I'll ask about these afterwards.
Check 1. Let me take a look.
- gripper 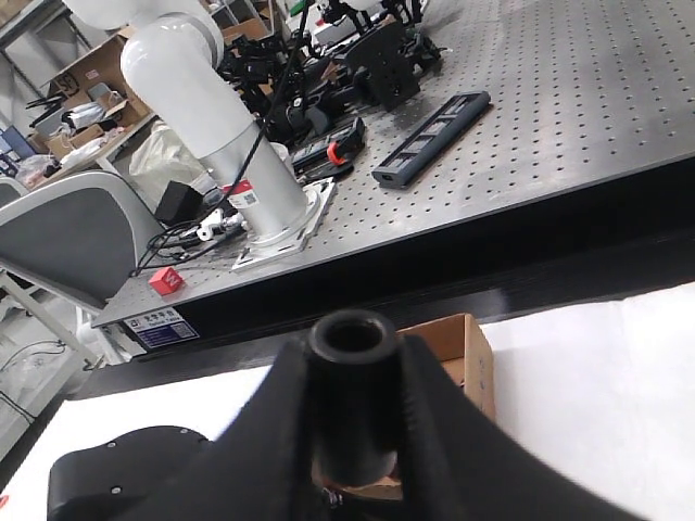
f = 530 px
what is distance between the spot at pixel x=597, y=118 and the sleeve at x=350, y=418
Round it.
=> approximately 60cm
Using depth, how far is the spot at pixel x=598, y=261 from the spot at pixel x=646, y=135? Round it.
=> approximately 14cm
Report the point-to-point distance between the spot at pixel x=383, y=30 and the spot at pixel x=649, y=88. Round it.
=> approximately 51cm
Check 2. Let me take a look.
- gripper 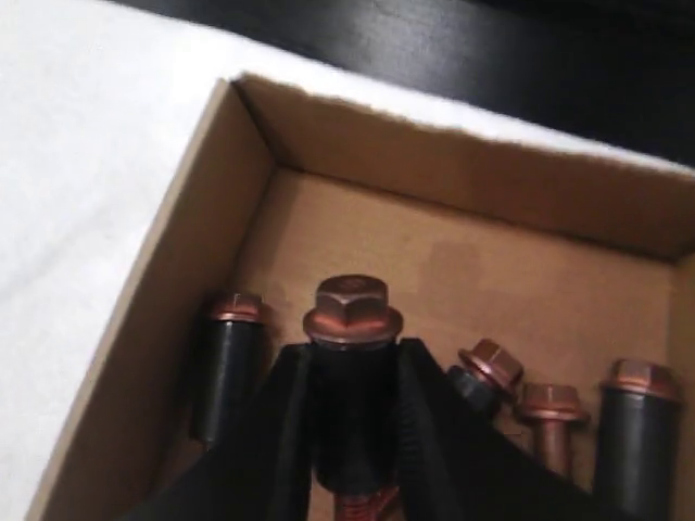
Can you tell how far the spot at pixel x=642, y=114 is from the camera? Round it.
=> approximately 20cm
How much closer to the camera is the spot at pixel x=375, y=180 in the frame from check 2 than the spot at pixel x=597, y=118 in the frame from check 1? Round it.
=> 42cm
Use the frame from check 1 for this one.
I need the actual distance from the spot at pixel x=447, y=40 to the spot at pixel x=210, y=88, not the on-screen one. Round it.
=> approximately 74cm
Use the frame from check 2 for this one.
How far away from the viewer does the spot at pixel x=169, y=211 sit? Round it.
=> approximately 15cm
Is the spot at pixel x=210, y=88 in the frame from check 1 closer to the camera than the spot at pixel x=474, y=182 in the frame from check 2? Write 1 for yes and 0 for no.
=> 0
